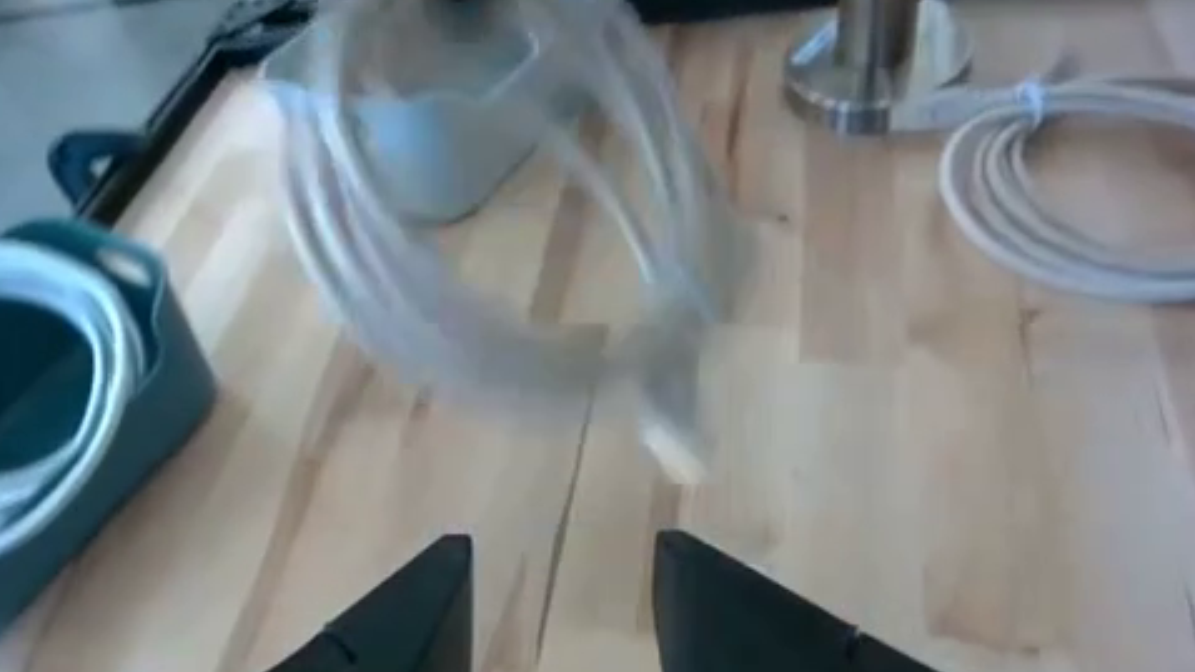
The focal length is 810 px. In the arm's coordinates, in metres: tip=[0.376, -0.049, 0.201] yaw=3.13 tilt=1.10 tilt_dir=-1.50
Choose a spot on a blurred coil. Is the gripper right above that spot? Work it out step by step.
Blurred coil: pixel (504, 214)
Going straight down, the gripper lands: below the image
Gap right in the image: about -0.028 m
Gap up in the image: about 0.349 m
Image right, in the arm's axes = (cos(yaw), sin(yaw)) = (cos(3.13), sin(3.13)) = (-1.000, 0.012)
Image up, in the arm's axes = (-sin(yaw), cos(yaw)) = (-0.012, -1.000)
Move = gap right * image right + gap up * image up = -0.028 * (-1.000, 0.012) + 0.349 * (-0.012, -1.000) = (0.024, -0.349) m
Goal = tip + move = (0.376, -0.049) + (0.024, -0.349) = (0.400, -0.398) m
Length of the move = sqrt(0.024^2 + (-0.349)^2) = 0.350 m
Lined up (within 0.02 m)? 0.350 >= 0.02, so no
